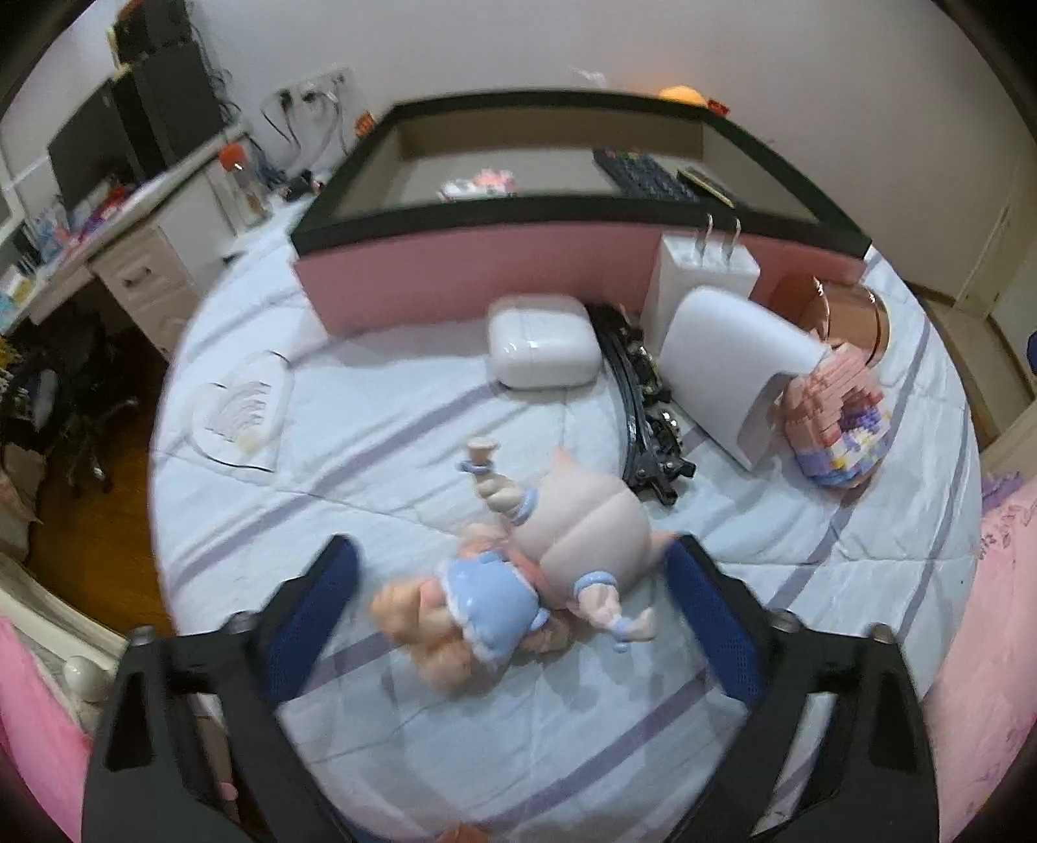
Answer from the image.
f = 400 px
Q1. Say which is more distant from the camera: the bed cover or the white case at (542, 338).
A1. The white case.

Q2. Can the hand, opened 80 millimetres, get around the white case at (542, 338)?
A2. Yes.

